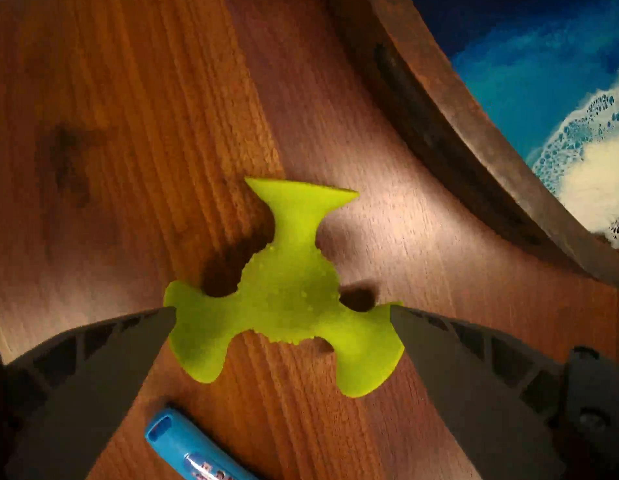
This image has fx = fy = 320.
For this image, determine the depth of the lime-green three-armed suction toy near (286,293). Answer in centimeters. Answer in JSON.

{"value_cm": 13.6}

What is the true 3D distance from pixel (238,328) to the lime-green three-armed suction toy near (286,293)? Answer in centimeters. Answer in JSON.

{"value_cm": 3.0}

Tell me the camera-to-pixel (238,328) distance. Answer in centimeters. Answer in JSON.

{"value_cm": 14.4}

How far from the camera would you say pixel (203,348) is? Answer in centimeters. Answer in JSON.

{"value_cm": 13.4}

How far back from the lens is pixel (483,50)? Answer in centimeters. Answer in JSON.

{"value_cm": 14.6}

